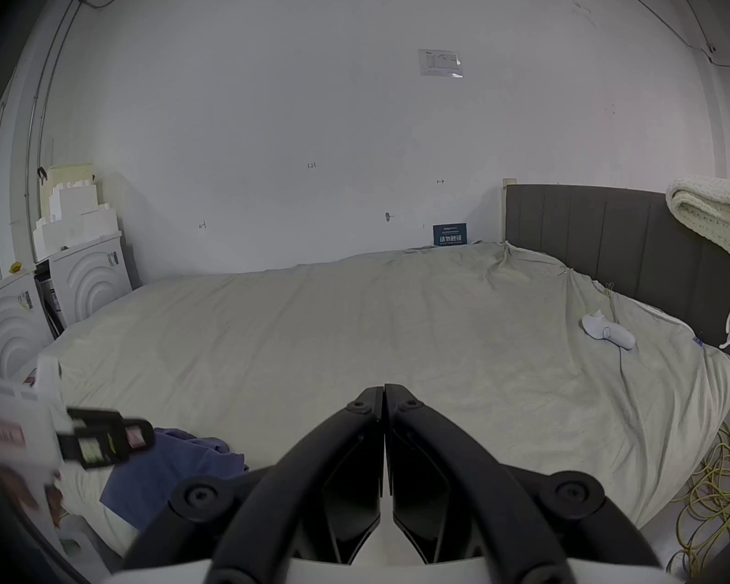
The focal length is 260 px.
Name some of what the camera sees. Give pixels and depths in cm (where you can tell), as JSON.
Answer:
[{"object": "grey headboard", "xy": [616, 246], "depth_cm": 45.6}, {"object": "knit blanket", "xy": [721, 210]}, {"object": "shirt", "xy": [162, 470]}]

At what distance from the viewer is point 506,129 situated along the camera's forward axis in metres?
1.028

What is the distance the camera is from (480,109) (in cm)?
99.8

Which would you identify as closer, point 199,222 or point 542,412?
point 542,412

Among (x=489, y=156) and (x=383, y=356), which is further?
(x=489, y=156)

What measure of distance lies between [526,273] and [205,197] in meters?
1.473

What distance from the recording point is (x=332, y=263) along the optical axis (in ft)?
3.769

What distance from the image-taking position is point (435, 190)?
115.8 centimetres

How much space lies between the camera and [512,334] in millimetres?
472

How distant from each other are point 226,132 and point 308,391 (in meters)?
1.282

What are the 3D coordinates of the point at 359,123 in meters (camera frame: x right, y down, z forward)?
(-0.039, -0.773, 1.043)

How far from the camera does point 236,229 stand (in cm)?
121.0

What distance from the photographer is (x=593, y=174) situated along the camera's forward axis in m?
1.077

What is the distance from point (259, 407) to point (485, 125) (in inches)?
56.08

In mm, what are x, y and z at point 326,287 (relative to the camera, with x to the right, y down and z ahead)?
(-127, -14, 857)

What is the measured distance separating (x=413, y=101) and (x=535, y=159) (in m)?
0.722

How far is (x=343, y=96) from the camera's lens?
0.990 metres

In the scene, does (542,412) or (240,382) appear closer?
(542,412)
